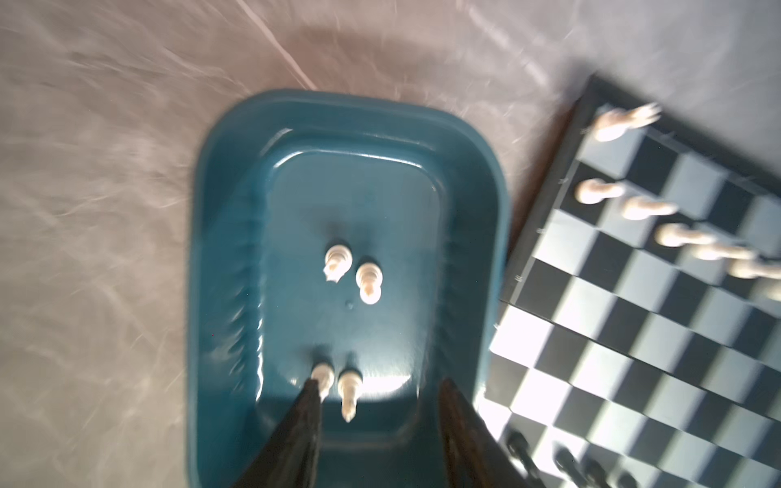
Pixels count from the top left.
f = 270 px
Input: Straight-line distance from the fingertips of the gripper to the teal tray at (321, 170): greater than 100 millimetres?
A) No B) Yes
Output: B) Yes
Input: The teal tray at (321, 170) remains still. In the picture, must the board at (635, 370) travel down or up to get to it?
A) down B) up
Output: B) up
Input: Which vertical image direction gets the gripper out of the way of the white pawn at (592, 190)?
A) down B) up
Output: A) down
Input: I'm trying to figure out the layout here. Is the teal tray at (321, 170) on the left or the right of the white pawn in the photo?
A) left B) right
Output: A) left
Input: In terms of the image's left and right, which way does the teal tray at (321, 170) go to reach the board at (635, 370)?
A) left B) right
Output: B) right
